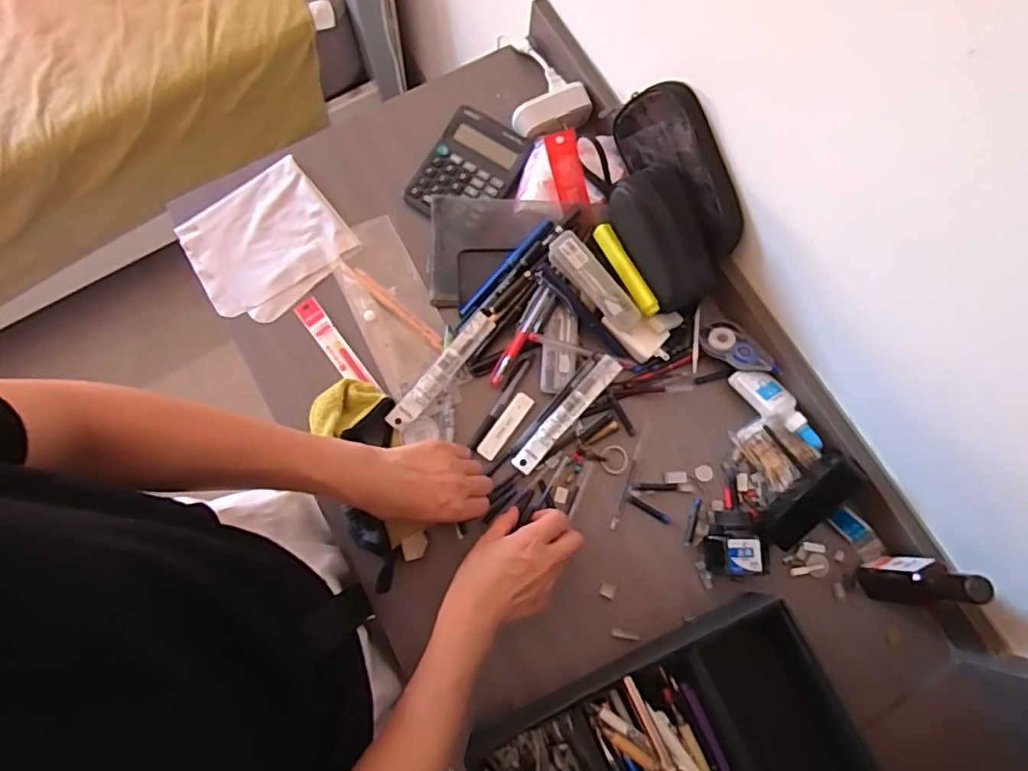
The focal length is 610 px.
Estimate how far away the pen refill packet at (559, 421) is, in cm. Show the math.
Endpoints: (614, 357), (514, 467)
Physical span ~ 15.5 cm
Apparent span = sqrt((614 - 514)**2 + (467 - 357)**2) = 149 px
Distance = focal length * physical span / apparent span = 610 * 15.5 / 149 = 63.5 cm
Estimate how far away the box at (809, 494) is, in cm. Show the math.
Endpoints: (763, 542), (853, 461)
Physical span ~ 12.0 cm
Apparent span = sqrt((853 - 763)**2 + (542 - 461)**2) = 121 px
Distance = focal length * physical span / apparent span = 610 * 12.0 / 121 = 60.5 cm
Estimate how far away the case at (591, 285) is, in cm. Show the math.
Endpoints: (554, 238), (640, 324)
Physical span ~ 12.6 cm
Apparent span = sqrt((640 - 554)**2 + (324 - 238)**2) = 122 px
Distance = focal length * physical span / apparent span = 610 * 12.6 / 122 = 63.0 cm
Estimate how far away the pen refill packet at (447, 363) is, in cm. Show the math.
Endpoints: (493, 315), (395, 429)
Physical span ~ 16.0 cm
Apparent span = sqrt((493 - 395)**2 + (429 - 315)**2) = 150 px
Distance = focal length * physical span / apparent span = 610 * 16.0 / 150 = 65.1 cm
